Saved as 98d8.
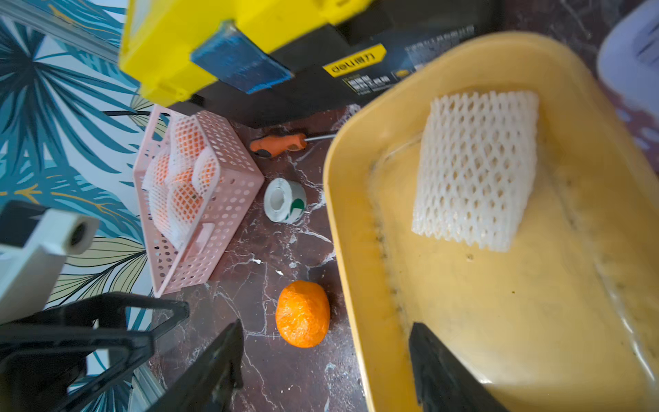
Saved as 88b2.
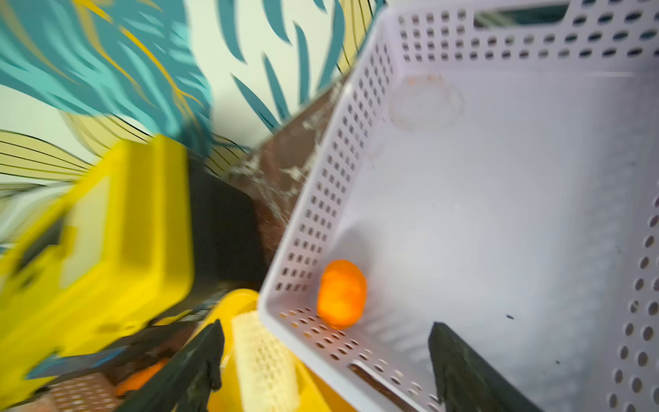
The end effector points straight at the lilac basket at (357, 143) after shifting 38 mm to the right and 22 mm up.
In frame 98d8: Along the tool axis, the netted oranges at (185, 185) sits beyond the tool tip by 320 mm.
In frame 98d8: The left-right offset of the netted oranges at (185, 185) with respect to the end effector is 252 mm to the left.
